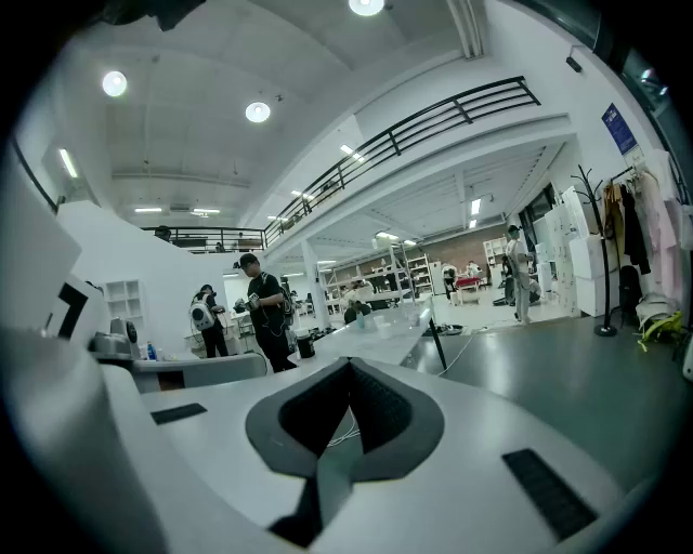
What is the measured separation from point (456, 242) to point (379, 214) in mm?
3392

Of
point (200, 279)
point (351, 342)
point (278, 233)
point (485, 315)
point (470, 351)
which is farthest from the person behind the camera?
point (278, 233)

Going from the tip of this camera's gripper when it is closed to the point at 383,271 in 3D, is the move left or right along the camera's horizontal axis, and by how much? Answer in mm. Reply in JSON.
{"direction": "right", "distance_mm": 596}

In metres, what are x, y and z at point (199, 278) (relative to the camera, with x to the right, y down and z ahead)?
(-3.030, 0.003, 2.606)

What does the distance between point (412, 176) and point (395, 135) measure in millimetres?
1061

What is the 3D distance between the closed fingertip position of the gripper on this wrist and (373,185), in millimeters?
3064

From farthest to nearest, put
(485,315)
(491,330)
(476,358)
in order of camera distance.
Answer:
(485,315), (491,330), (476,358)

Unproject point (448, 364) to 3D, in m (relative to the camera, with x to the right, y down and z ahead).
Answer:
(1.115, 0.974, 1.571)

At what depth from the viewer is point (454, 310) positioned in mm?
4051

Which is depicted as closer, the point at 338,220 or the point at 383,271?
the point at 383,271

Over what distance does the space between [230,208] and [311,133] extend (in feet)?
11.695

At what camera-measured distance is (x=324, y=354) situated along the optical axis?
33.00 inches

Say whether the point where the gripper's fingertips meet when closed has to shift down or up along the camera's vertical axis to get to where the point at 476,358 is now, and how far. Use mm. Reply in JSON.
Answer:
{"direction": "down", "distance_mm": 863}

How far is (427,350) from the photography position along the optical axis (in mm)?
2088

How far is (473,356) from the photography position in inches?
60.81

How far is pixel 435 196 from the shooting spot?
10.712 feet

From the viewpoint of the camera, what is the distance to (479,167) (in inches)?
87.04

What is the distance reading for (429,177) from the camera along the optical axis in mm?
2126

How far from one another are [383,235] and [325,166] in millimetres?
2534

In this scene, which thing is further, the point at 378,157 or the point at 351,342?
the point at 378,157

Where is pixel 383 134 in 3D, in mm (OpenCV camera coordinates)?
(636, -2748, 2498)

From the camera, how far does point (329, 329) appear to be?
3.595m

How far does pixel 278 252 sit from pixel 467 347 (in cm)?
514.4

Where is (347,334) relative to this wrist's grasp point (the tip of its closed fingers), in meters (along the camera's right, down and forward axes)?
(-0.018, 0.348, 1.019)

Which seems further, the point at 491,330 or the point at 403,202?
the point at 403,202

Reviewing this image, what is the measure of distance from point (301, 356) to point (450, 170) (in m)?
2.883

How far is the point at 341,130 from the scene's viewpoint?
325.7 cm
